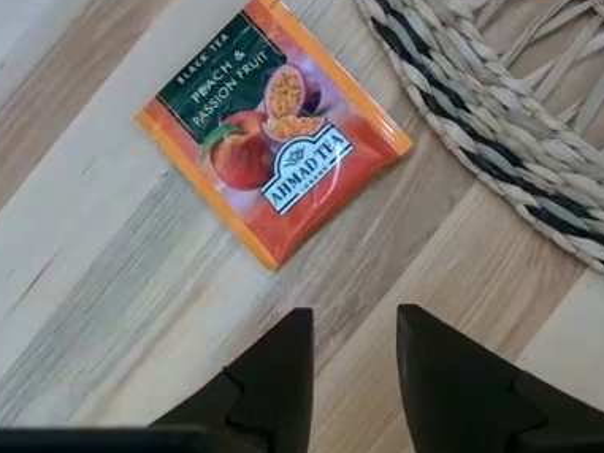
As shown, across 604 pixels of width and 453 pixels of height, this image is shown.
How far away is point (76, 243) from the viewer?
0.613ft

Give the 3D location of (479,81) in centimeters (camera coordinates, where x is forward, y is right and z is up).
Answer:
(17.0, 5.9, 4.8)

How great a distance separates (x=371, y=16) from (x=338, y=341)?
0.11m

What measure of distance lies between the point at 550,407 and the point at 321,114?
13.0cm

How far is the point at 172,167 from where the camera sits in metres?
0.19

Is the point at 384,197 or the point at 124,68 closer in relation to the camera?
the point at 384,197

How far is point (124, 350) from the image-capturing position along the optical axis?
0.583ft

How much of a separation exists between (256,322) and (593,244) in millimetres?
111

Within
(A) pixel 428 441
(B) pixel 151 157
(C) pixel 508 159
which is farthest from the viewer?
(B) pixel 151 157

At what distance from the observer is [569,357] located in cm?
15.5

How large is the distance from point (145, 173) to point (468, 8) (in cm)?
12.6

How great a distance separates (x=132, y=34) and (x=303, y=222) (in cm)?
9.9

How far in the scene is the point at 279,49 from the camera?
18.1 cm

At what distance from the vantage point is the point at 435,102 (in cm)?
17.2

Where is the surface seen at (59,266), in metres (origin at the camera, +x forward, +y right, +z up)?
(0.187, -0.088, -0.015)

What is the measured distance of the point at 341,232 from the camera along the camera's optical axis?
17.2 cm

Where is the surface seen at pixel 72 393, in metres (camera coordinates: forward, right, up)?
(0.178, -0.080, -0.059)

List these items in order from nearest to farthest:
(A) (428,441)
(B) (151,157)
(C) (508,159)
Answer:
1. (A) (428,441)
2. (C) (508,159)
3. (B) (151,157)

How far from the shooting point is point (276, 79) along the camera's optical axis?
179mm

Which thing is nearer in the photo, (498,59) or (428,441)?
(428,441)

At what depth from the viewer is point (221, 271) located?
0.18 m

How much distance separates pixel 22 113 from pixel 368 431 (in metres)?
0.17

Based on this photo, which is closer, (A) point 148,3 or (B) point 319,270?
(B) point 319,270
